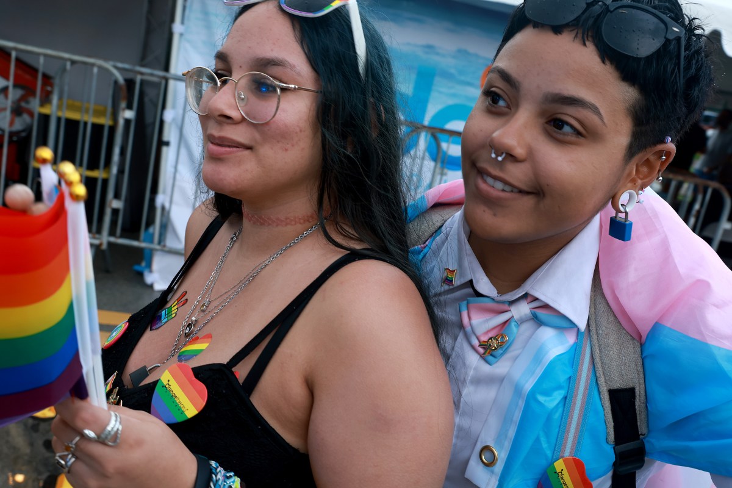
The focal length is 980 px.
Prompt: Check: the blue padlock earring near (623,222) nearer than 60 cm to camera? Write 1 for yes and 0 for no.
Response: 0

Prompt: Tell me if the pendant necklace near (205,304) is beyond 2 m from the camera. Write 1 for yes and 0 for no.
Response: 0

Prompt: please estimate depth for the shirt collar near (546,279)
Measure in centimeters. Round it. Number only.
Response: 93

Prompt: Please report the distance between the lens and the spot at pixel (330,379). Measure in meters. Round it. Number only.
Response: 0.80

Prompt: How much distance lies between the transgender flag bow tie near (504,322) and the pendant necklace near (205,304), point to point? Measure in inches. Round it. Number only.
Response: 11

